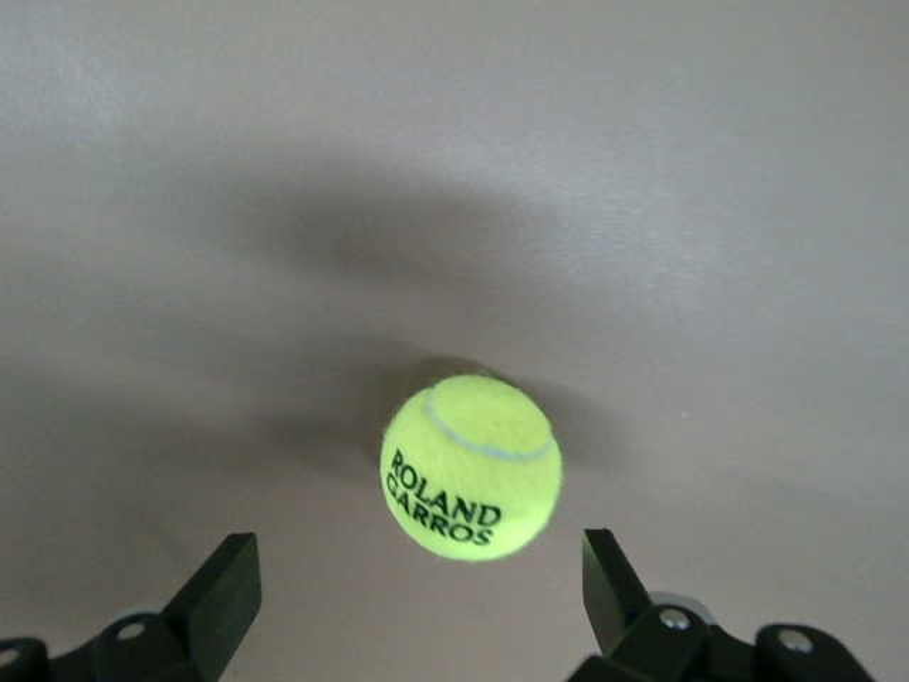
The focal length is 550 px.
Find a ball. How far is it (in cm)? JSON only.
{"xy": [472, 458], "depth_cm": 18.2}
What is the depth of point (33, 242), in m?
0.229
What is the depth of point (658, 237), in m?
0.220
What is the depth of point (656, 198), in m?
0.216
